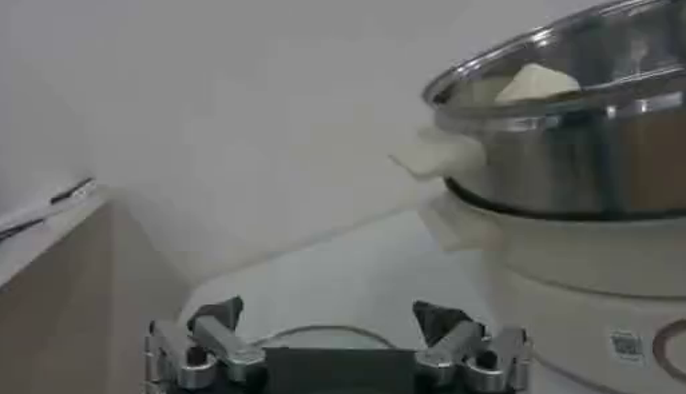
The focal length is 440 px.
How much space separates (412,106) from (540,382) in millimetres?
427

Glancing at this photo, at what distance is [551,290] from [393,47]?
442 millimetres

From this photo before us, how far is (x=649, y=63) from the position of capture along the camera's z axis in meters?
0.421

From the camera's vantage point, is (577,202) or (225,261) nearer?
(577,202)

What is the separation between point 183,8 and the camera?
0.609 meters

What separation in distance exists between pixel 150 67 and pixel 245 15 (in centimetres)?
16.2

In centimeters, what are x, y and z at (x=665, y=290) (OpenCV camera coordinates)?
(17.2, 5.0, 24.9)

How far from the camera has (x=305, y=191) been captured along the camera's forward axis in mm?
710

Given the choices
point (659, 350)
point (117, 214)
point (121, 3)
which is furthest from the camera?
point (117, 214)

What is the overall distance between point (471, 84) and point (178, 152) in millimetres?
462

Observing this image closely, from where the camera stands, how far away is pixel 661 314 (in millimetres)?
257

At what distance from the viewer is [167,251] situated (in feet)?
2.428

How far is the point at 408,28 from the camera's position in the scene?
24.78 inches

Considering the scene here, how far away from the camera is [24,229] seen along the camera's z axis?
0.571 metres

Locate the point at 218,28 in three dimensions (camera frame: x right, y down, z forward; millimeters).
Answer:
(-179, -242, 620)

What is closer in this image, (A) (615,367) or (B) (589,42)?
(A) (615,367)

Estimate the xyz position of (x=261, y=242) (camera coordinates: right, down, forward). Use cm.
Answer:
(-13.9, 7.7, 73.9)

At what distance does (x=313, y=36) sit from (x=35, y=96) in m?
0.437

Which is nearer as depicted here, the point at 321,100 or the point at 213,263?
the point at 321,100

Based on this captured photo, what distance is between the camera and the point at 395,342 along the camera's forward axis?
45.6 centimetres

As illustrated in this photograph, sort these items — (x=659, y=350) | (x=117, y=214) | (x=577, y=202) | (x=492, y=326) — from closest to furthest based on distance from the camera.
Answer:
(x=577, y=202) < (x=659, y=350) < (x=492, y=326) < (x=117, y=214)

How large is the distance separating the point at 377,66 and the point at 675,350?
1.617 ft

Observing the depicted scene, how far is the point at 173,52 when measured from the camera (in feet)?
2.062
